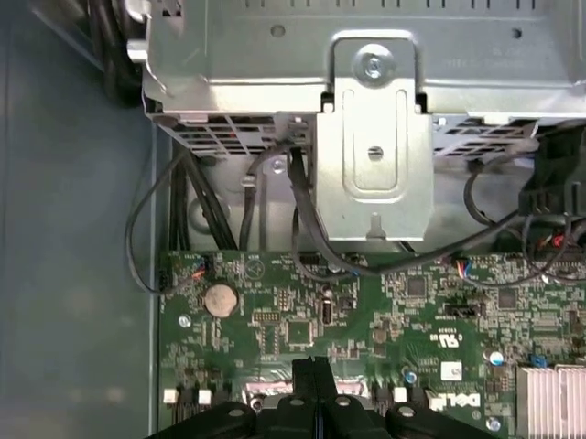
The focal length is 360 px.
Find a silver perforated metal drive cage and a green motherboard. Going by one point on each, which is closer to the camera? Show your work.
Silver perforated metal drive cage: at (394, 86), depth ~ 15.0 cm
Green motherboard: at (414, 334), depth ~ 22.8 cm
Depths: 15.0 < 22.8
Answer: silver perforated metal drive cage
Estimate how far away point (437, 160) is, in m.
0.241
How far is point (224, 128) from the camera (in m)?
0.178
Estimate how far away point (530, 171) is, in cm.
24.4
